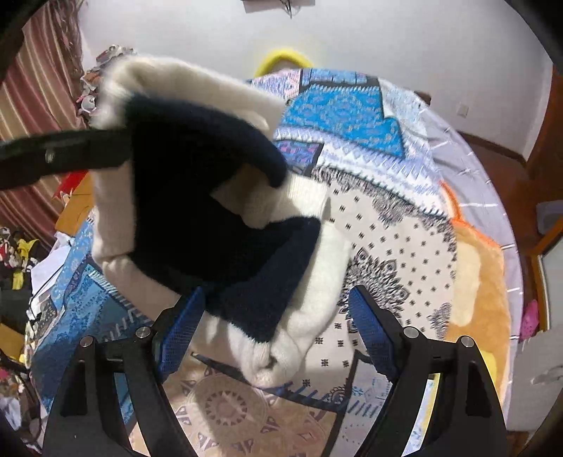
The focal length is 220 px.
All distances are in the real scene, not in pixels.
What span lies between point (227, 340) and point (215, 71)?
1.636 meters

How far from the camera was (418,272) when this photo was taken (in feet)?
0.708

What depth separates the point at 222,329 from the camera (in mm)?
127

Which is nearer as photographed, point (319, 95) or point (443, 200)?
point (443, 200)

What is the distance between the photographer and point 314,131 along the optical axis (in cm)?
33.2

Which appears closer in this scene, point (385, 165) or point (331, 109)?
point (385, 165)

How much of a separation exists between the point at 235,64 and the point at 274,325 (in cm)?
156.5

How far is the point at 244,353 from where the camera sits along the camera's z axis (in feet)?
0.374

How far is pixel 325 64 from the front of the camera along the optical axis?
1.017 meters

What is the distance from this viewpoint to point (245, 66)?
44.20 inches

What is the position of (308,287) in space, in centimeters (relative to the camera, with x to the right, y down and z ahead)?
(2.7, 4.3, 17.0)

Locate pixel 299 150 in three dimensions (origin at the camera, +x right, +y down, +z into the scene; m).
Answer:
(0.037, -0.126, 0.313)

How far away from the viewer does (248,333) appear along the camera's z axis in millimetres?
118

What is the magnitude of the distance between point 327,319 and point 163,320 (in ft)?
0.401

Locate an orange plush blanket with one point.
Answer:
[482,281]

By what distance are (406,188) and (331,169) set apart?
0.415 feet

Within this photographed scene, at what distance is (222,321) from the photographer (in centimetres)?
12.9

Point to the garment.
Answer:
[217, 218]

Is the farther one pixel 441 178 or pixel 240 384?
pixel 441 178
